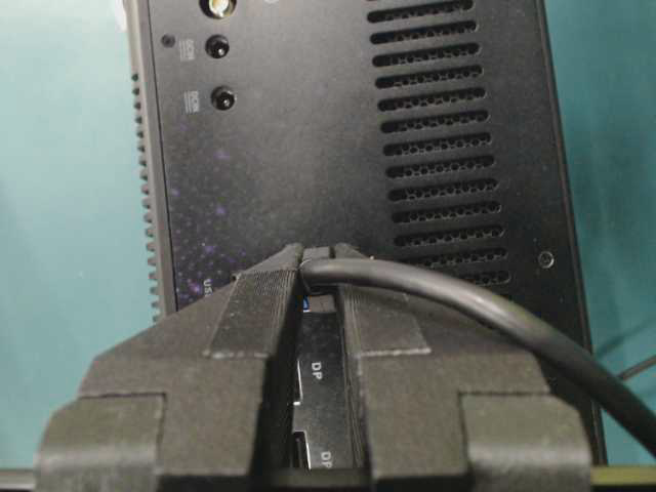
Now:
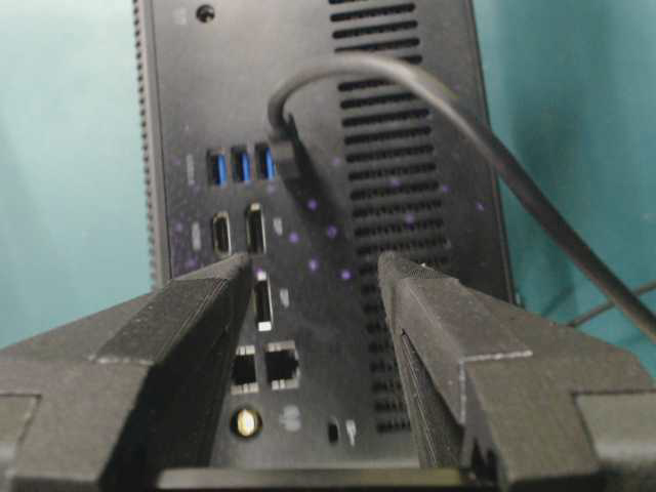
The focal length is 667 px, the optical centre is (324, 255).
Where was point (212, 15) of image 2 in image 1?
[231, 99]
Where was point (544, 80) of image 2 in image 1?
[598, 100]
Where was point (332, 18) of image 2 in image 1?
[381, 107]
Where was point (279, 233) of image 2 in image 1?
[318, 376]
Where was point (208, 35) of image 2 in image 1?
[227, 126]
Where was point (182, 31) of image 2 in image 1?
[195, 120]
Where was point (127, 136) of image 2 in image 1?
[126, 163]
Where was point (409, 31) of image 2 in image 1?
[477, 124]
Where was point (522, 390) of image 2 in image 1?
on the gripper
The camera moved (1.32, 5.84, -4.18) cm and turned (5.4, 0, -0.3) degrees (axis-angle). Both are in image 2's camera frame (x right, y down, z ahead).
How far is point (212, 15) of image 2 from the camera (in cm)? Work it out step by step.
In image 1: (231, 99)
Lens distortion: small
Without the rotation = (231, 99) rotated by (-5.4, 0, 0.3) degrees = (233, 164)
Parallax in y = 164 − 15 = 149 px
Pixels from centre = 164 − 255 = -91 px
Depth = (focal length × move down − pixels from centre × move ahead) / parallax = (667 × 5.84 − (-91) × (-4.18)) / 149 = (3895.28 − 380.38) / 149 = 3514.9 / 149 = 23.6 cm
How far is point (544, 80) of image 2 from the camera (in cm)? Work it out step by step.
In image 1: (598, 100)
Lens distortion: small
Without the rotation = (598, 100) rotated by (-5.4, 0, 0.3) degrees = (594, 166)
Parallax in y = 166 − 80 = 86 px
Pixels from centre = 166 − 255 = -89 px
Depth = (focal length × move down − pixels from centre × move ahead) / parallax = (667 × 5.84 − (-89) × (-4.18)) / 86 = (3895.28 − 372.02) / 86 = 3523.26 / 86 = 41.0 cm
